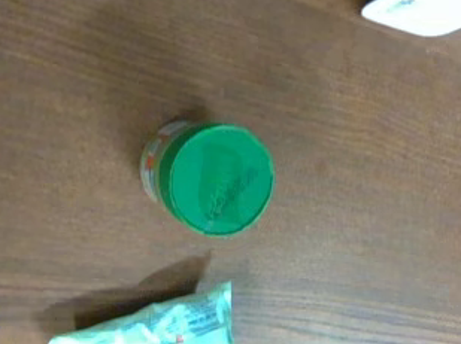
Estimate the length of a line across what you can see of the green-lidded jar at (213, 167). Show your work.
Actual size ≈ 6.5 cm
Opposite edges: (174, 216), (245, 128)
Apparent size = sqrt((245 - 174)^2 + (216 - 128)^2) = 113 px
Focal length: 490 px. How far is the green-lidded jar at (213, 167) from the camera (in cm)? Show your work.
Distance from the camera = focal length * actual size / apparent size = 490 * 6.5 / 113 = 28.2 cm
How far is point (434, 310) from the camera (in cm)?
46.5
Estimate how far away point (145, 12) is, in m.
0.34
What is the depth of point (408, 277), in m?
0.45
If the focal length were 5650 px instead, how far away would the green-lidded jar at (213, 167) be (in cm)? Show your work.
Distance from the camera = focal length * actual size / apparent size = 5650 * 6.5 / 113 = 325.0 cm
